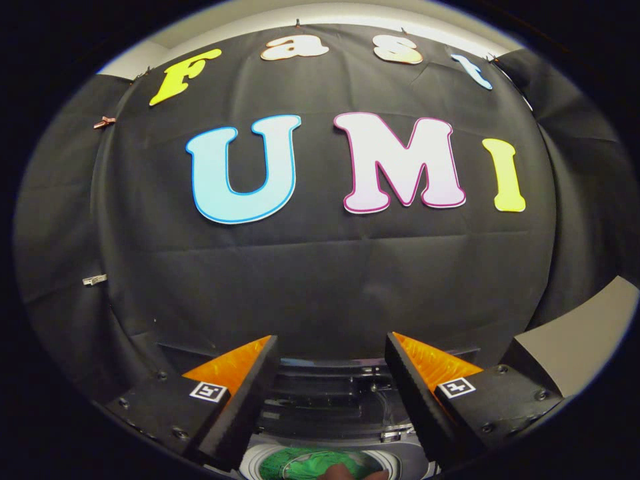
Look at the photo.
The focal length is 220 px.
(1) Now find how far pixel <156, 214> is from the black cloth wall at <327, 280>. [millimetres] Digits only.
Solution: 523
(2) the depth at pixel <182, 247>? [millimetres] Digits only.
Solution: 499
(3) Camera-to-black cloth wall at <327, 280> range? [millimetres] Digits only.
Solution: 521
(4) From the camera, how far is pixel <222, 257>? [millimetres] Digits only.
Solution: 506
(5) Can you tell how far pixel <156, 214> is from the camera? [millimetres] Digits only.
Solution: 487
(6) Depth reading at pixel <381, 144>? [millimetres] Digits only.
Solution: 498
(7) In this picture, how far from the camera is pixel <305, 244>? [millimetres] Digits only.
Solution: 512
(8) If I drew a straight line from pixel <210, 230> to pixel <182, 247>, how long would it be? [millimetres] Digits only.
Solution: 103
